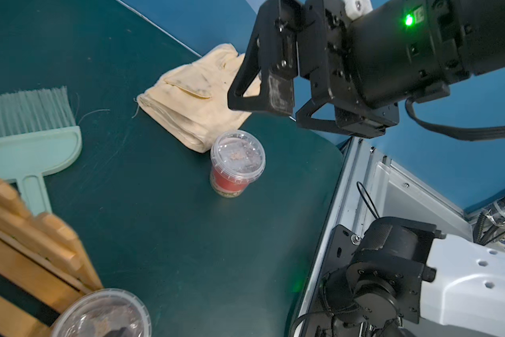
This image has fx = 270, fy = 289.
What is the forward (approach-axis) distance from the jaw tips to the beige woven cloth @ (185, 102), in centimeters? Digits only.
34.5
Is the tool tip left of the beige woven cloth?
no
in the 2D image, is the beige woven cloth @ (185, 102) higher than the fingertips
yes
